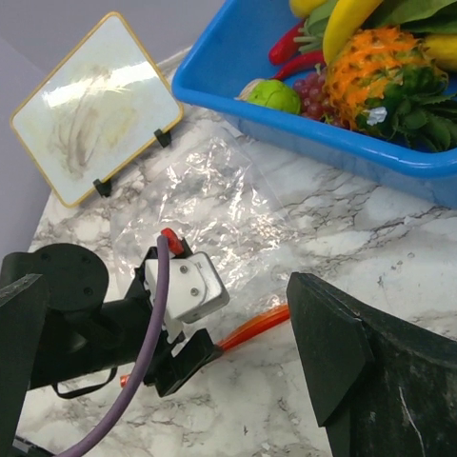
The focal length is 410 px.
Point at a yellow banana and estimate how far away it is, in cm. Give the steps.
Location: (448, 47)
Endpoints: (454, 34), (455, 70)
Size in pixels = sqrt((455 - 454)^2 + (70 - 34)^2) = 36 px
True size: about 3.3 cm
Distance = focal length * true size / size in pixels = 410 * 3.3 / 36 = 37.6 cm
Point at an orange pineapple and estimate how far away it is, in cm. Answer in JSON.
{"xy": [387, 83], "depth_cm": 37.0}
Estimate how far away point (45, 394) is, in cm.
62.4
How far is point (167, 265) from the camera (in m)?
0.295
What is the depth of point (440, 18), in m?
0.381
